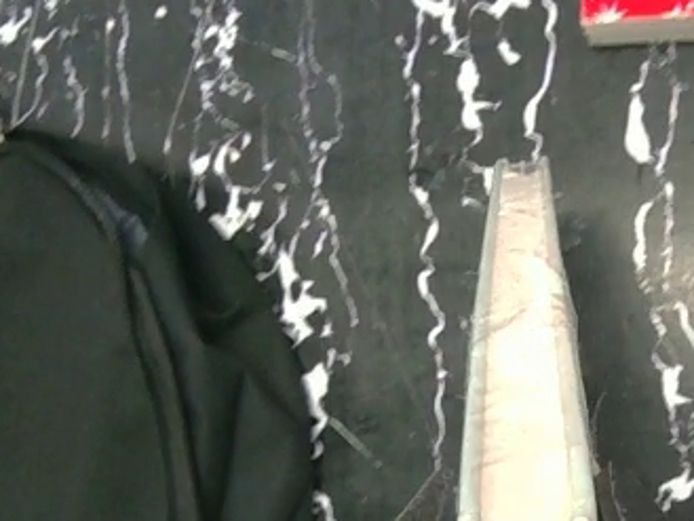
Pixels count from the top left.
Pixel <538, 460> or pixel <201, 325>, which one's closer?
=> Pixel <538, 460>
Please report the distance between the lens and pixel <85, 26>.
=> Approximately 47.2 centimetres
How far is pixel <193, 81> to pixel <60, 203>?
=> Approximately 8.3 centimetres
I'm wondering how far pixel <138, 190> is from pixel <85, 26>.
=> Approximately 11.0 centimetres
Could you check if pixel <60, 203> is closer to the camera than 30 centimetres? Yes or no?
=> No
